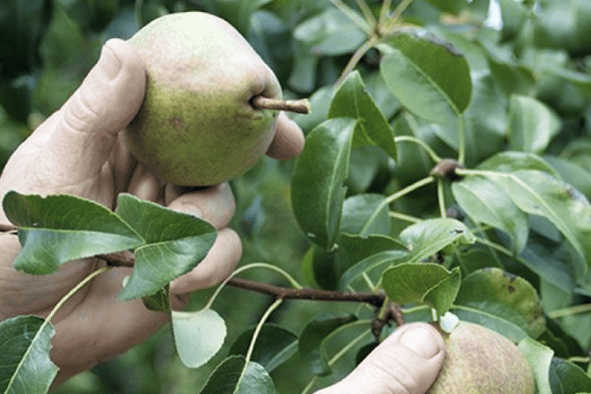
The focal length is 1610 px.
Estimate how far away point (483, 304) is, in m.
0.709
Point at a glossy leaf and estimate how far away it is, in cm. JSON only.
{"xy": [2, 391], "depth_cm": 61.7}
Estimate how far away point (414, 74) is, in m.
0.777
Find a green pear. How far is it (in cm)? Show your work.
Location: (200, 100)
Opposite edges: (192, 12), (208, 184)
Apparent size = √((208 - 192)² + (184 - 12)²) = 173 px
Actual size ≈ 7.3 cm
Depth = focal length · actual size / apparent size = 1610 · 7.3 / 173 = 67.9 cm
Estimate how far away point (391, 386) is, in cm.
63.7
